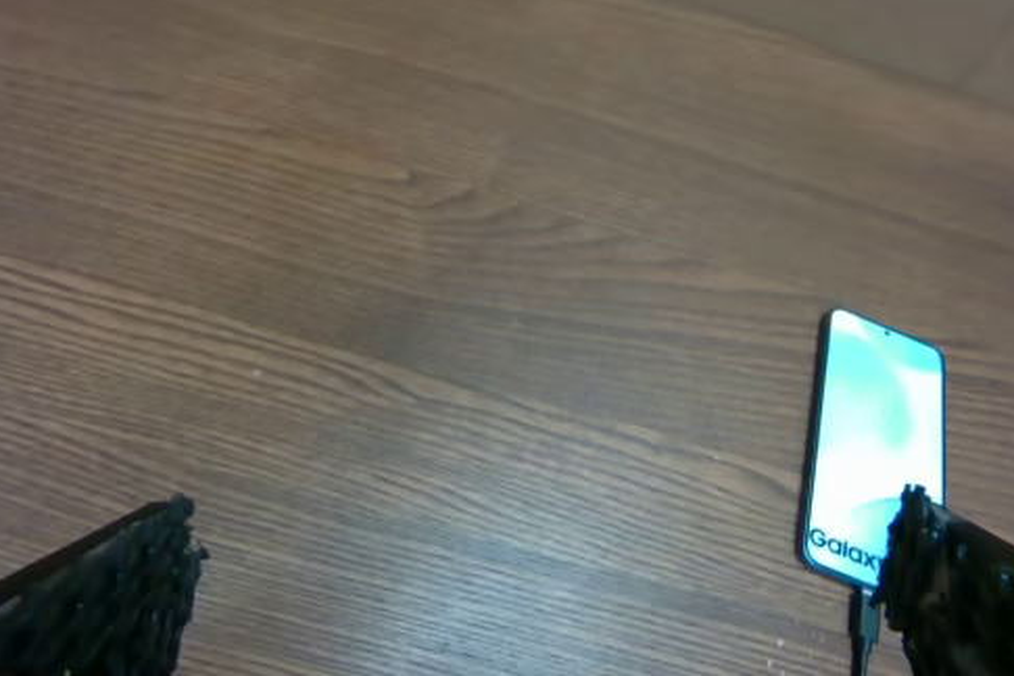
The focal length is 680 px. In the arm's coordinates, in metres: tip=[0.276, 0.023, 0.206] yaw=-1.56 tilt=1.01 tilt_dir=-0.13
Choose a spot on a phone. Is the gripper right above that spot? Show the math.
Phone: pixel (877, 428)
Going straight down, the gripper lands at: (395, 647)
Error right in the image ≈ 0.249 m
Error up in the image ≈ 0.111 m
Image right, in the arm's axes = (cos(yaw), sin(yaw)) = (cos(-1.56), sin(-1.56)) = (0.011, -1.000)
Image up, in the arm's axes = (-sin(yaw), cos(yaw)) = (1.000, 0.011)
Move = error right · image right + error up · image up = 0.249 · (0.011, -1.000) + 0.111 · (1.000, 0.011) = (0.114, -0.248) m
Goal = tip + move = (0.276, 0.023) + (0.114, -0.248) = (0.390, -0.225) m
Distance to move = √(0.114² + (-0.248)²) = 0.273 m
Lined up (within 0.02 m)? 0.273 ≥ 0.02, so no
